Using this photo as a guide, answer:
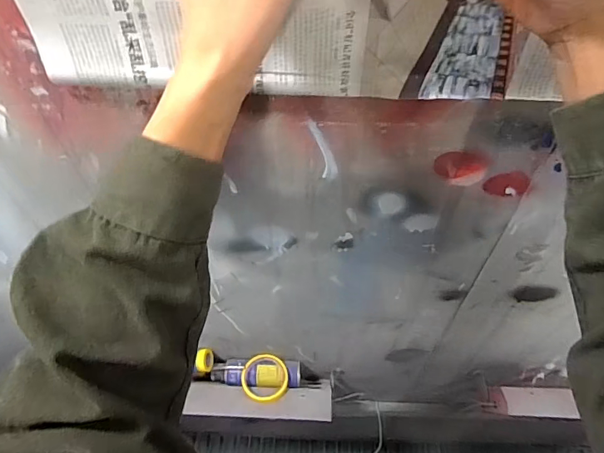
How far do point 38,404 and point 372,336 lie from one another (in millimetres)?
610

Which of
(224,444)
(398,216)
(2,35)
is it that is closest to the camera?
(2,35)

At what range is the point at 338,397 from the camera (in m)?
1.026

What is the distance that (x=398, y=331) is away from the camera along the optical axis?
2.485 ft

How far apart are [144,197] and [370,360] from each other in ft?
2.433

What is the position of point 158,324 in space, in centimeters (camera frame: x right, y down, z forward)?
(-8.6, 5.9, 25.9)

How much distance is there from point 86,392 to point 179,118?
0.158 metres

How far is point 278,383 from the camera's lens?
2.762 feet

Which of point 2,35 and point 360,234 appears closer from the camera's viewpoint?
point 2,35

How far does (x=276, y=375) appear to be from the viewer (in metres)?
0.846

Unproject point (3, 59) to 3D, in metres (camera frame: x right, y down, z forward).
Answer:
(-0.250, -0.140, 0.361)

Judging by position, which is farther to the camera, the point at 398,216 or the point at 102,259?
the point at 398,216

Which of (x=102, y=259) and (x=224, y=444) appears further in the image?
(x=224, y=444)

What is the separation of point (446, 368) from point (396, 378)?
0.117 m

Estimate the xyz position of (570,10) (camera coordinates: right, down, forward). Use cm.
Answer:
(14.9, -11.9, 23.8)

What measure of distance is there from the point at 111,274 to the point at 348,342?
0.631m

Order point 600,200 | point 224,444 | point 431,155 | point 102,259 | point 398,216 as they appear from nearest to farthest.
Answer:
point 102,259
point 600,200
point 431,155
point 398,216
point 224,444

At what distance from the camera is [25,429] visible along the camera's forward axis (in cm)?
23.9

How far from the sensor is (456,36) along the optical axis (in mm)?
327

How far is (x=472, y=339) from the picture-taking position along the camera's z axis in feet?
2.535

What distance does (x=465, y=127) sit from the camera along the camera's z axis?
0.398 meters

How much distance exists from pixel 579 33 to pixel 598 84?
0.033 metres

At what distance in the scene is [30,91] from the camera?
0.385 meters
